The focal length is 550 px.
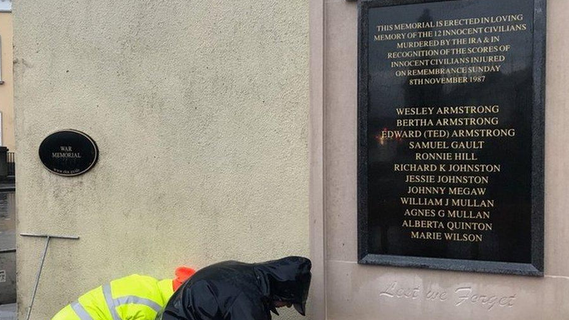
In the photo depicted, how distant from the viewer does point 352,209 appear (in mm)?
3733

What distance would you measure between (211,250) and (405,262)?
56.1 inches

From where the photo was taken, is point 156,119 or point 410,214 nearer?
point 410,214

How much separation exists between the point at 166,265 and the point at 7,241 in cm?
670

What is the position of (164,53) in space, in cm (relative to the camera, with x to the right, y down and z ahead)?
(-91, -81, 420)

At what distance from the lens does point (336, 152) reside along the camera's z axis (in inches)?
148

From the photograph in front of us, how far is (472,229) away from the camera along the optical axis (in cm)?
344

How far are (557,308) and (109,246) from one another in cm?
322

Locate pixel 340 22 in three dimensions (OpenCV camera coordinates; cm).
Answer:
(38, -93, 374)

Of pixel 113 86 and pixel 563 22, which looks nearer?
pixel 563 22

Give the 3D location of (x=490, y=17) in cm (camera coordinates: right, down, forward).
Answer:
(126, -87, 338)

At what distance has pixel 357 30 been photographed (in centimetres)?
367

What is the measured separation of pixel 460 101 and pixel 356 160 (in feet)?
2.51

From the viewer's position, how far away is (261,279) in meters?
2.91

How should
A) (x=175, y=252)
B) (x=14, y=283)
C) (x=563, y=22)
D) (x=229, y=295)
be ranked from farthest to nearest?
1. (x=14, y=283)
2. (x=175, y=252)
3. (x=563, y=22)
4. (x=229, y=295)

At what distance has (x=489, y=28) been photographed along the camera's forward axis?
3.37 m

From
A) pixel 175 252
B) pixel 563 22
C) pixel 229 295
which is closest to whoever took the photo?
pixel 229 295

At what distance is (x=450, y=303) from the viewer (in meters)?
3.54

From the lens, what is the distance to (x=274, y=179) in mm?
3915

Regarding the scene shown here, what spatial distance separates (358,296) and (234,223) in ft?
3.35

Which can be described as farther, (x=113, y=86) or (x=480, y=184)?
(x=113, y=86)

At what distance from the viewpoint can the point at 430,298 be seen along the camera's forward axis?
358 cm

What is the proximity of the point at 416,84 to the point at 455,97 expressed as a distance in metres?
0.26
